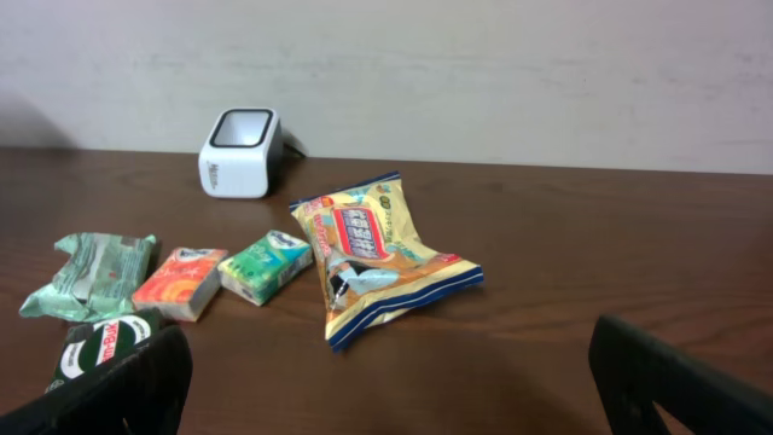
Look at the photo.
1. Judging sizes from this photo as if everything were the same distance away, would you underestimate or overestimate the size of the dark round-labelled pack relative to the white scanner?
overestimate
2. Measuring x from the photo's centre, increasing to the left, is the white scanner's horizontal error positive or negative?
positive
3. Under the convention that brightness falls off with distance from the lens in a depth image, which object shows up more dimly, the white scanner or the dark round-labelled pack?
the white scanner
4. To line the small green packet at (272,266) up horizontally with the dark round-labelled pack in the image, which way should it slide, left or right?
left
5. Which way would a fan aimed from the white scanner at the dark round-labelled pack push the air, right or left as seen by the camera?
left
6. If a waterline drawn on the image rose steadily from its bottom edge, which of the small green packet at (272,266) or the dark round-labelled pack would it reach last?
the small green packet
